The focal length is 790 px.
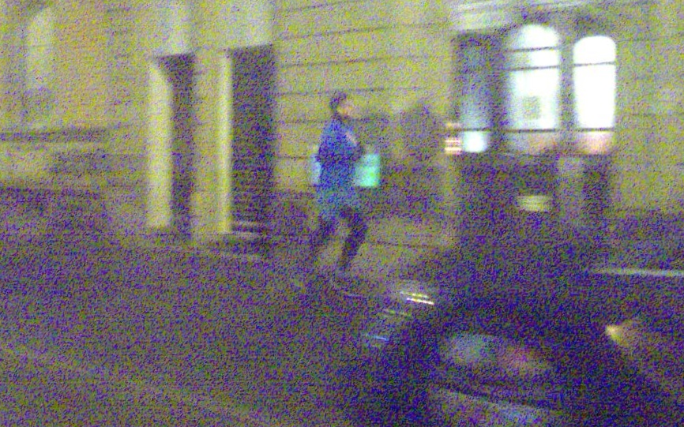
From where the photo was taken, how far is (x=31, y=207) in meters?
11.8

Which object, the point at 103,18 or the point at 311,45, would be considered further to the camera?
the point at 103,18

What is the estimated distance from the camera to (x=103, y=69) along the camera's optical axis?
34.4ft

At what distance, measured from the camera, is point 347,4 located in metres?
8.39

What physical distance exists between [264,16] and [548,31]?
4347mm

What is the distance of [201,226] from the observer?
963cm

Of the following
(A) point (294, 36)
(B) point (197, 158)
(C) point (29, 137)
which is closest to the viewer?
(A) point (294, 36)

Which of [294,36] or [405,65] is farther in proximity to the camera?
[294,36]

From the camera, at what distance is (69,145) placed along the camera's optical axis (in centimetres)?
1089

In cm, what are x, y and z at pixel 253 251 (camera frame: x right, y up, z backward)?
(-103, -43, -914)

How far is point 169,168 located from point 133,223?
1004mm

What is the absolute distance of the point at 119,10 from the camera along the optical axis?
33.4 ft

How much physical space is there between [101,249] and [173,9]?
3263 millimetres

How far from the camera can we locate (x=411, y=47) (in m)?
8.19

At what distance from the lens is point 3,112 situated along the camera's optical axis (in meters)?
11.7

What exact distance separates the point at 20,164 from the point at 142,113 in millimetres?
2729

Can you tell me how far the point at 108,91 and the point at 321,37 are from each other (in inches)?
139

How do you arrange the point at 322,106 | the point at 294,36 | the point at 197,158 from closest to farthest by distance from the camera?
the point at 322,106, the point at 294,36, the point at 197,158

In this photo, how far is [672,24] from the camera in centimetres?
697

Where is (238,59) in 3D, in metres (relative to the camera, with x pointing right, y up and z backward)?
(-1.33, 1.92, -10.02)

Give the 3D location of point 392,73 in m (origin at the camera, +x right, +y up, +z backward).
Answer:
(0.49, 1.40, -8.23)

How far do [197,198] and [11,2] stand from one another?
4.98 m

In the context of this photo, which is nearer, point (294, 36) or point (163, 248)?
point (294, 36)
